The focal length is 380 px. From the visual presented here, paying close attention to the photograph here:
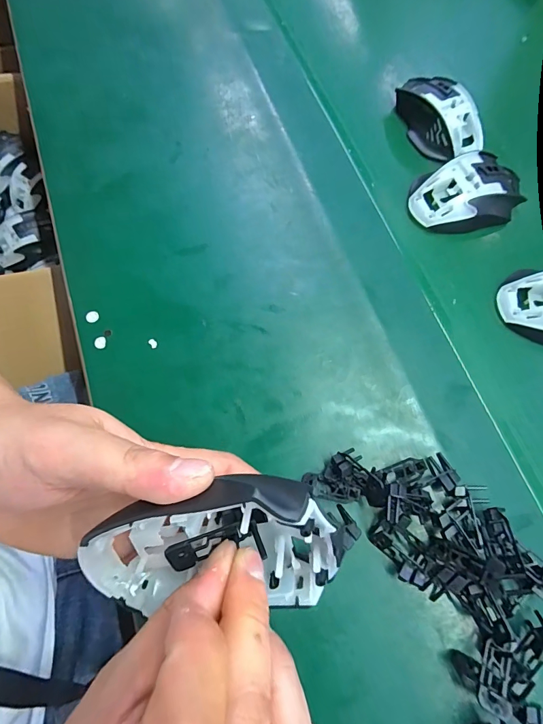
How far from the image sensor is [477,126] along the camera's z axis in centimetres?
38.6

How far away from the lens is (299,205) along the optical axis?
36.8 centimetres

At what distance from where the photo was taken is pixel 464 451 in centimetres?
29.5

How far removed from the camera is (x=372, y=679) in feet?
0.813

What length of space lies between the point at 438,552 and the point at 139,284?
0.320 metres

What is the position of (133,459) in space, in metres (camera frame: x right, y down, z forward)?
(-0.057, 0.040, 0.158)

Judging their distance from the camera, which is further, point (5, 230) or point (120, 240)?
point (5, 230)

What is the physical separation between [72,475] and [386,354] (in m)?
0.249

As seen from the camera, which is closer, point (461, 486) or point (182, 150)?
point (461, 486)

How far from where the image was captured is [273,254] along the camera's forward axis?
0.352 m

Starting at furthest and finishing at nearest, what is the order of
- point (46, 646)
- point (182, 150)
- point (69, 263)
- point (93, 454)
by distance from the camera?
point (182, 150) > point (69, 263) > point (46, 646) > point (93, 454)

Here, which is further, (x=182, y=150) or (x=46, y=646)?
(x=182, y=150)

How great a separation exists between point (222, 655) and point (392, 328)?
26.8 centimetres

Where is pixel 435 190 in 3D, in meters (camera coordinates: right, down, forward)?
(0.158, -0.166, 0.359)

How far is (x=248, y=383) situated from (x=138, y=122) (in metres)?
0.310

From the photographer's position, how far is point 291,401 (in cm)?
31.0

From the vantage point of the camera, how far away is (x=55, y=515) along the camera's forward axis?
195 millimetres

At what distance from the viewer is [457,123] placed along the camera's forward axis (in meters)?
0.377

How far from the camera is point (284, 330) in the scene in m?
0.327

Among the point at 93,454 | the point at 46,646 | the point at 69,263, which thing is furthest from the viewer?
the point at 69,263

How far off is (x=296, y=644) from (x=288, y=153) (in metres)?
0.423

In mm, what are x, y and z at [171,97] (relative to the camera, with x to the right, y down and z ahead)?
(-109, -291, 414)

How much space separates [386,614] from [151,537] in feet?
0.590
